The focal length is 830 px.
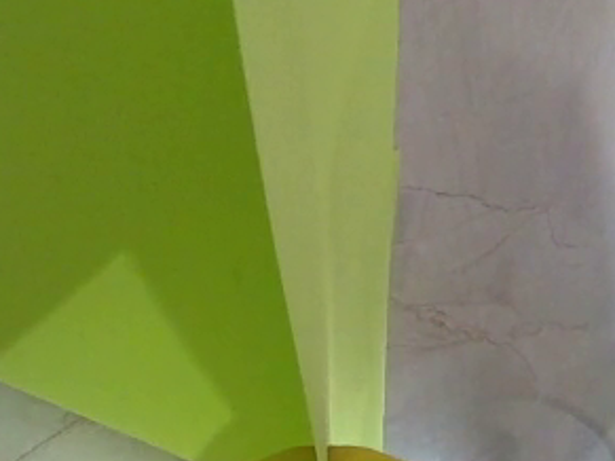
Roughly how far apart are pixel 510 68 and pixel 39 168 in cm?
12.5

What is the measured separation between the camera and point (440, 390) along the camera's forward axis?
20.3 cm

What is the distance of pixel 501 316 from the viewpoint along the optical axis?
216mm

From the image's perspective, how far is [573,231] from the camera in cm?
23.4

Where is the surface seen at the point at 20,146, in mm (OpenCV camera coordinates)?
(-29, -9, 84)

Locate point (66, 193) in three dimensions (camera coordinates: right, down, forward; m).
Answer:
(-0.025, -0.004, 0.088)

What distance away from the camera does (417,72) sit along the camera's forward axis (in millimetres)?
158

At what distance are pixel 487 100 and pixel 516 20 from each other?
0.019 meters

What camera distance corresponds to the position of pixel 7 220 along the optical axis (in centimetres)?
8.8

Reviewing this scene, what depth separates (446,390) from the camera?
0.206 m

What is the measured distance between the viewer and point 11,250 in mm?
90

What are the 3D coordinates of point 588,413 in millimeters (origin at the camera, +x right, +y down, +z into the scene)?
(97, 63, 287)

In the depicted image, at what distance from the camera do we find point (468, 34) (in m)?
0.166

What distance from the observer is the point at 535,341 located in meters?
0.237
